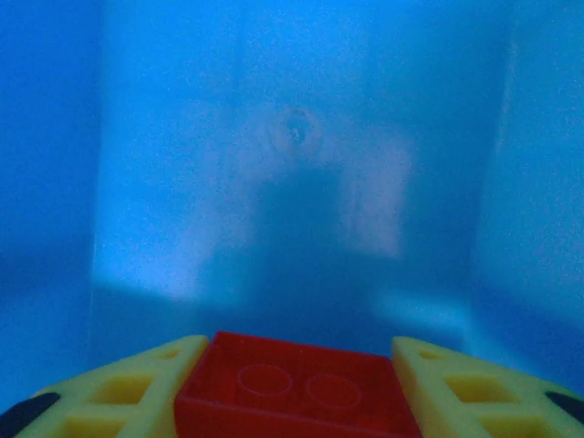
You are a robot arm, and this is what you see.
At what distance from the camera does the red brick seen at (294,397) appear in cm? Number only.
8.2
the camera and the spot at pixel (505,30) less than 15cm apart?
Yes
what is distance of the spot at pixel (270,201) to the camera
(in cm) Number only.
11.5
